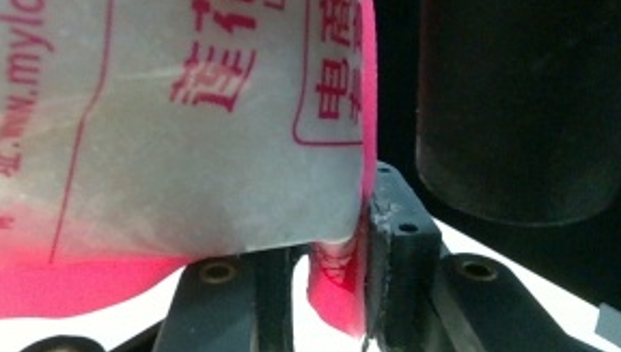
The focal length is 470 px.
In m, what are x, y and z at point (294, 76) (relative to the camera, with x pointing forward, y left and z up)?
(0.063, 0.002, 0.014)

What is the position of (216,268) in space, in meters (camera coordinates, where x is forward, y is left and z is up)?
(0.073, 0.015, -0.015)

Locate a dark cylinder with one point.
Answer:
[537,57]

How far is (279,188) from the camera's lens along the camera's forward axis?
0.069 meters

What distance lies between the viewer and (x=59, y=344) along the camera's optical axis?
0.059 m

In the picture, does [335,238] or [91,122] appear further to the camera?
[335,238]

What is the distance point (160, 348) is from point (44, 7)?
0.041 meters

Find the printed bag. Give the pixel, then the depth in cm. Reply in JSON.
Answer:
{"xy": [91, 87], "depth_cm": 5.3}

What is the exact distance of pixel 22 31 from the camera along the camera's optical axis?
0.156ft

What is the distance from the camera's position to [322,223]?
0.075 m

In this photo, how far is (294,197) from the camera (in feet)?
0.233

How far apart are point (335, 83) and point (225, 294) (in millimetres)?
34

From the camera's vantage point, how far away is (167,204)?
0.213ft

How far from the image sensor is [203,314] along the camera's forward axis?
0.062m

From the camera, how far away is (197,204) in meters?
0.066

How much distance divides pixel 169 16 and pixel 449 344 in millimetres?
60

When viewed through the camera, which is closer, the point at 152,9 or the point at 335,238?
the point at 152,9
